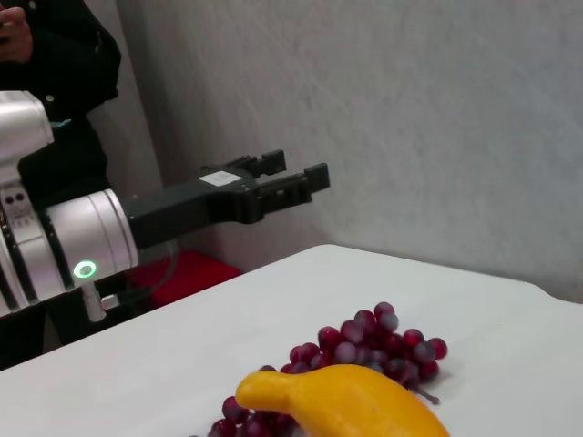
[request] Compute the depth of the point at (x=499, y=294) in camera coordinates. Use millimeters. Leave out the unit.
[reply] 562
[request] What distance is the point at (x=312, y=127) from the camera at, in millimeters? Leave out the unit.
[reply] 748
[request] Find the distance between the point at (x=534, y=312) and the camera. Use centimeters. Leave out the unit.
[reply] 51.5
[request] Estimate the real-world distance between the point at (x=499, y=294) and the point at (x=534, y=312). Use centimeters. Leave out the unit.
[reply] 5.0
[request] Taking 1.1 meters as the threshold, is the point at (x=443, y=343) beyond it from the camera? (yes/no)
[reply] No.
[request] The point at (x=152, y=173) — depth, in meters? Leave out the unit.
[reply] 1.206
